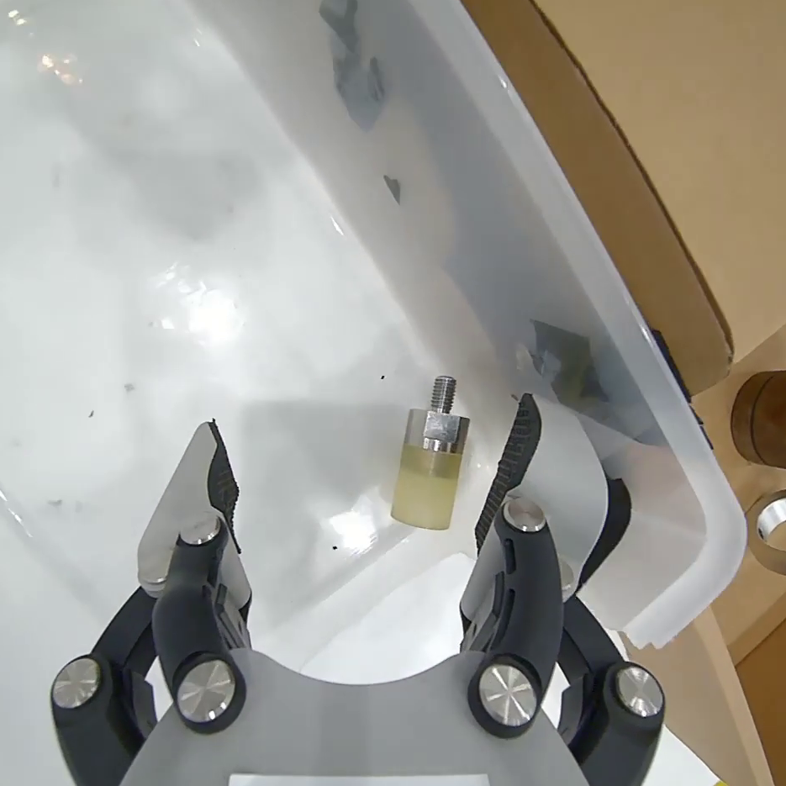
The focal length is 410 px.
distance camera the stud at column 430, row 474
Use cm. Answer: 15.7
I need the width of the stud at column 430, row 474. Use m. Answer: 0.023
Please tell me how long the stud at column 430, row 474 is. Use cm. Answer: 6.1
